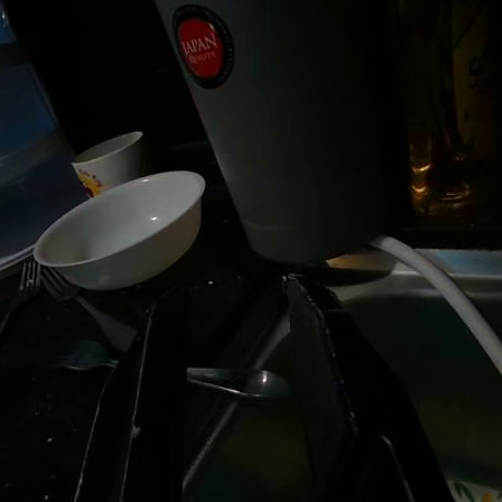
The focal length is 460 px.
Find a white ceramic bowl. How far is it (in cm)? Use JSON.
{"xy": [130, 226], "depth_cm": 43.6}
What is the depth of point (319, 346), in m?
0.081
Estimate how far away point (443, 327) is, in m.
0.282
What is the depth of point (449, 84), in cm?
26.9
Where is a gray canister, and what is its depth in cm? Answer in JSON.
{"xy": [272, 45], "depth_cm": 24.9}
